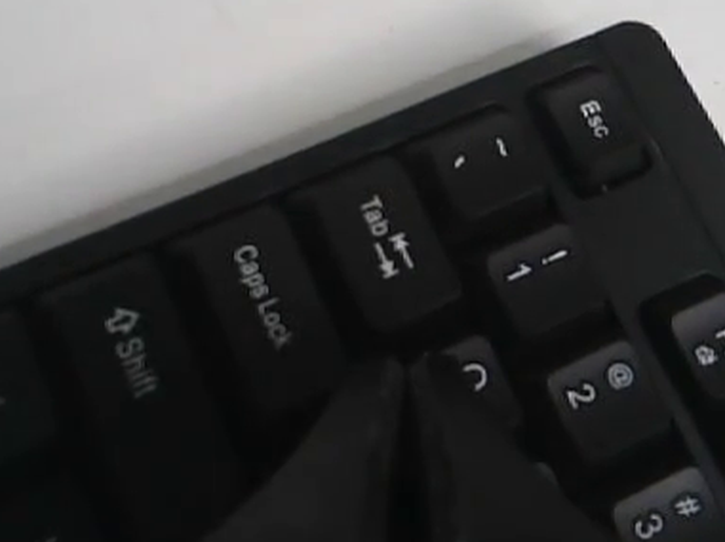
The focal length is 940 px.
planar fingertip move to the keyboard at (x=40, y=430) (millimeters; positive means left and up): 48, 3
the keyboard ahead of fingertips along the gripper's axis (millimeters): 5
